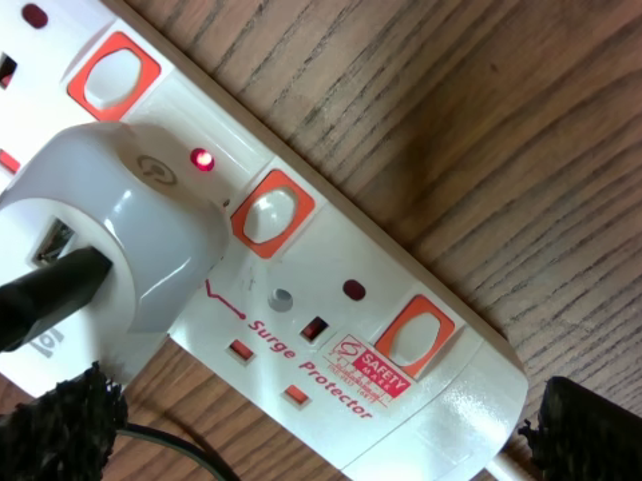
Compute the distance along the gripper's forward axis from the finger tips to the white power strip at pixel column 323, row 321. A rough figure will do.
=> 3 centimetres
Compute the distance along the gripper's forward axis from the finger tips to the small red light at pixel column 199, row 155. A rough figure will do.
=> 4 centimetres
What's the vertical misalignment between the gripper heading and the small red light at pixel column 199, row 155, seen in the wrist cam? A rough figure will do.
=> Up by 4 centimetres
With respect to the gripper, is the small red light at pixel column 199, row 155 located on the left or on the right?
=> Left
